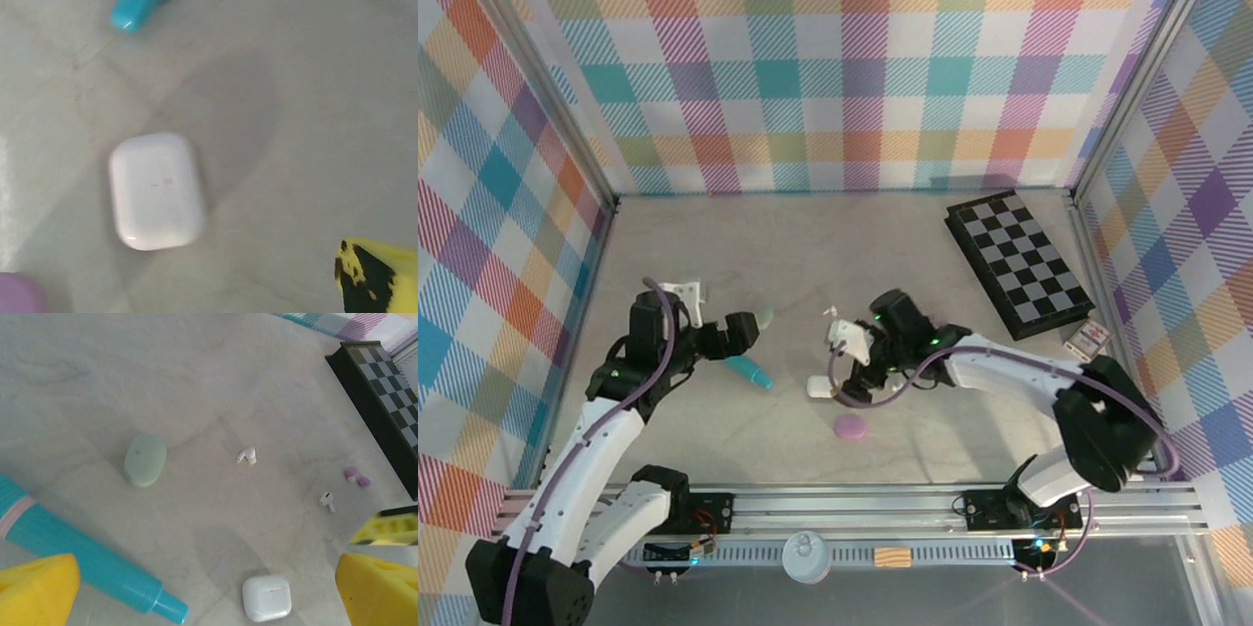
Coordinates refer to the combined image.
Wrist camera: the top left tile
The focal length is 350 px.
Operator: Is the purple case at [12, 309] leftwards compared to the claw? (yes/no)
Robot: Yes.
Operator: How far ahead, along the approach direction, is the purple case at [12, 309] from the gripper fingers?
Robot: 37 millimeters.
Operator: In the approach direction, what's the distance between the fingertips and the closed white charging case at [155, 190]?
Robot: 79 millimeters.
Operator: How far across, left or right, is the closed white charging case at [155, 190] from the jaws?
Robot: Left: 3 millimeters.
